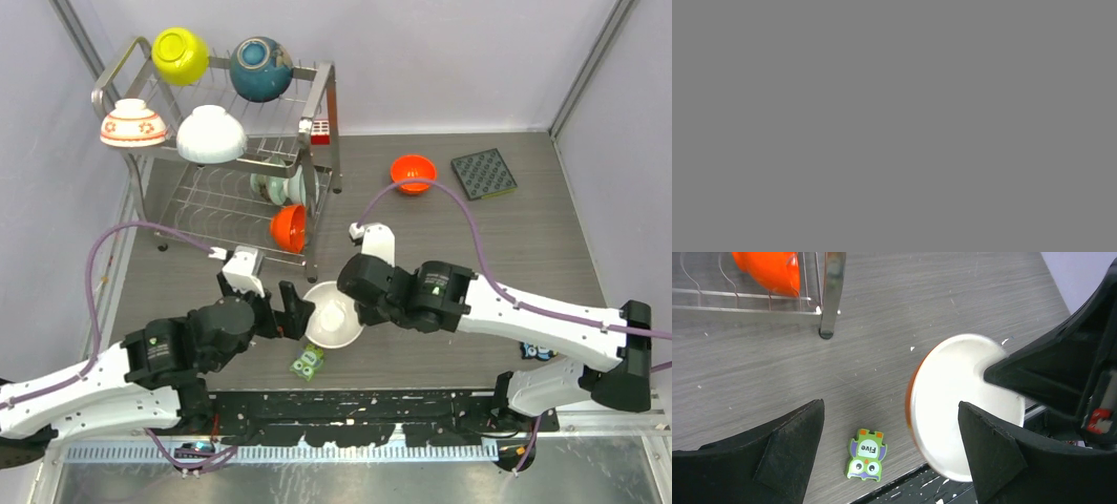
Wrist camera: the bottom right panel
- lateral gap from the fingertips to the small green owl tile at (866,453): 3.7cm to the left
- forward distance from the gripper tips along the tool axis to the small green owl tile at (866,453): 4.4cm
